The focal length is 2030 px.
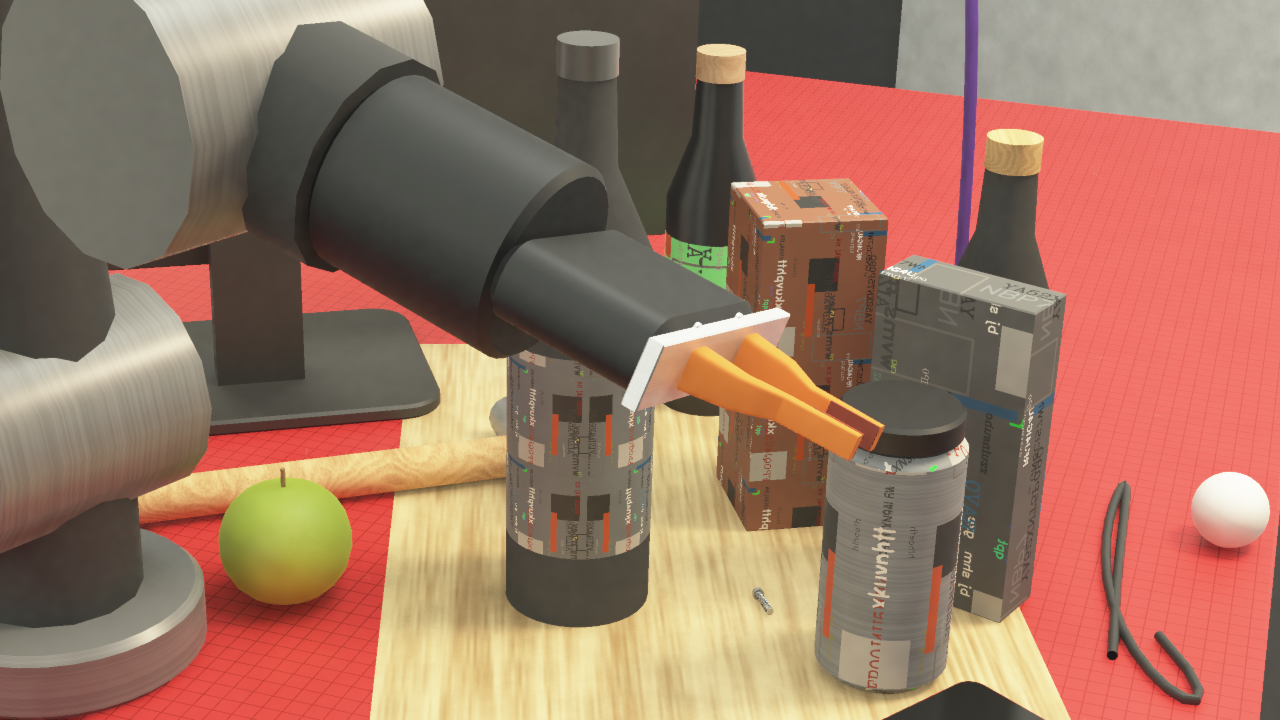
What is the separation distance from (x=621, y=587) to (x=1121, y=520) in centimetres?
31.2

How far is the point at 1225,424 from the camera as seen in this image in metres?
1.31

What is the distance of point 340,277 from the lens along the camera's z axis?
1506 mm

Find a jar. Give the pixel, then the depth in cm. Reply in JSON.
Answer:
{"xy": [893, 541], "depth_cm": 96.3}

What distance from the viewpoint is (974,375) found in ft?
3.38

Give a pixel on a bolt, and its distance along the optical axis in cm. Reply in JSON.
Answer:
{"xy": [762, 600], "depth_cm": 107.4}

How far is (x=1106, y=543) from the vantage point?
1144mm

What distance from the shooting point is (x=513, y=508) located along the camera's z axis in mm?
1046

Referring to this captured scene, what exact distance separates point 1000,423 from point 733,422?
0.622 feet

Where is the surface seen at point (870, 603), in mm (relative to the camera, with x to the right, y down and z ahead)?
(111, 117, 978)

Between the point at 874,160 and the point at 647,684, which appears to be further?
the point at 874,160

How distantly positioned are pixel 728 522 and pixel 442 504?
0.17m

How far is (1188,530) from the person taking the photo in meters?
1.17

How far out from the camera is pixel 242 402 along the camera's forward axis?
4.173 feet

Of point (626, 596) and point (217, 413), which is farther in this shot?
point (217, 413)

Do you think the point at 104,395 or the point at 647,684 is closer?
the point at 104,395

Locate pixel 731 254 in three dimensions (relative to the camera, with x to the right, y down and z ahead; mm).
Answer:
(52, -60, 1153)

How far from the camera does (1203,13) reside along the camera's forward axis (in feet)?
12.39

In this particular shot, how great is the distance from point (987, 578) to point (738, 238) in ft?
0.77
